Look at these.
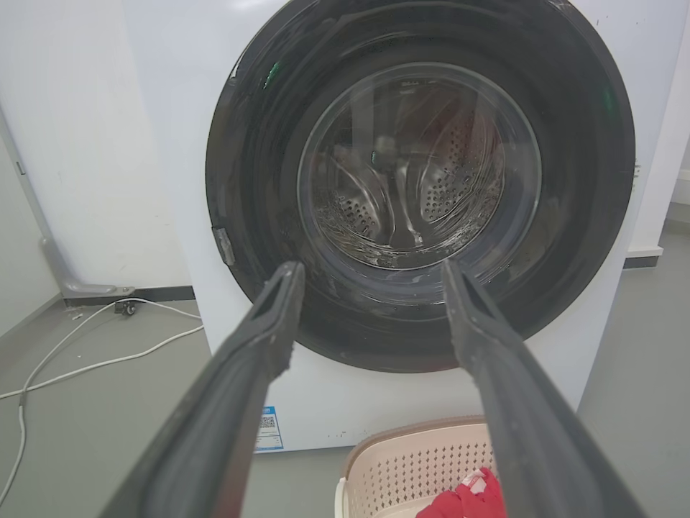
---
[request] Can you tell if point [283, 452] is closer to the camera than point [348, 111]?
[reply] No.
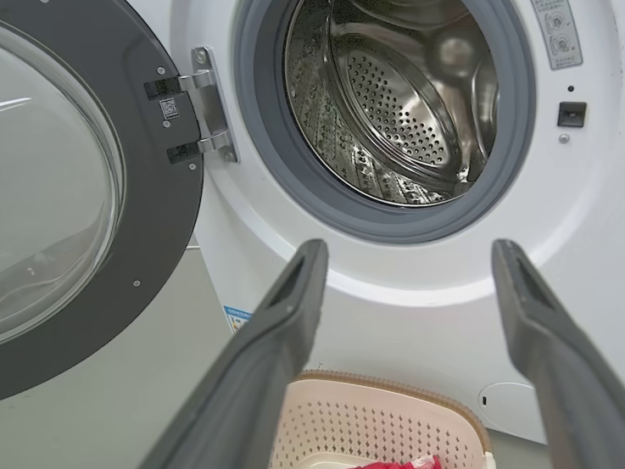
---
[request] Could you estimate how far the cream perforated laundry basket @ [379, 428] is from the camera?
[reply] 56.8 cm.
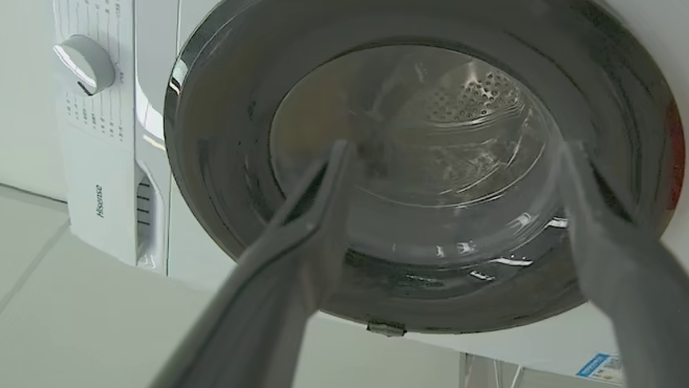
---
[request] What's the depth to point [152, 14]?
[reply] 47.1 cm.
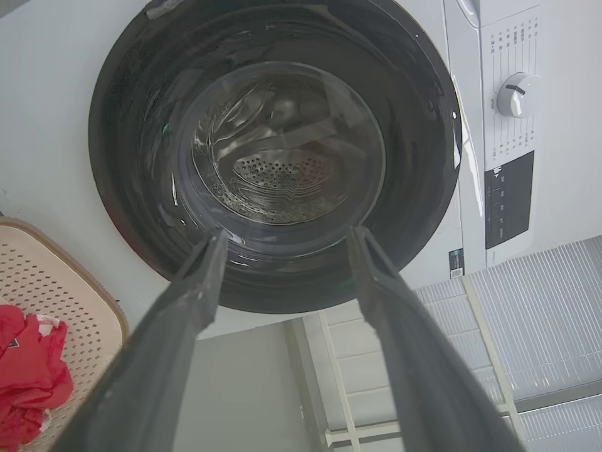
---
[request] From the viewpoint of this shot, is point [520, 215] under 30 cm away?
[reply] No.
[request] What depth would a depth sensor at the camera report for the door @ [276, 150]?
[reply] 48.7 cm.
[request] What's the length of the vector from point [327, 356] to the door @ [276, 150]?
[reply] 177.3 cm.
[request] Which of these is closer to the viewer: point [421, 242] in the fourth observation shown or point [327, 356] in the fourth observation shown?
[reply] Point [421, 242] in the fourth observation shown.
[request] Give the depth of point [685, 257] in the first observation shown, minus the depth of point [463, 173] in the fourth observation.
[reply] 70.6 cm.
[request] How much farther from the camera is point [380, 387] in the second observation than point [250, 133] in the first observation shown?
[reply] 15.9 cm.
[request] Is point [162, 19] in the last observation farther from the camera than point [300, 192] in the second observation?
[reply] No.
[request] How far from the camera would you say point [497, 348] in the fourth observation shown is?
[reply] 172.2 cm.
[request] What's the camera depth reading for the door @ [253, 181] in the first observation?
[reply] 40.8 cm.
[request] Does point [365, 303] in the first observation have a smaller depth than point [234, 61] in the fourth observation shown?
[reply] No.
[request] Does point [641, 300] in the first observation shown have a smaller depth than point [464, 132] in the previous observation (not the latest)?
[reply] No.
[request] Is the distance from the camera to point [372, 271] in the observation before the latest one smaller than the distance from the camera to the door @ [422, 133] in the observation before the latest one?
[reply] No.
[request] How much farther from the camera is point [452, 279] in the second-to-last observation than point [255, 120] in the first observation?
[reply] 25.4 cm.
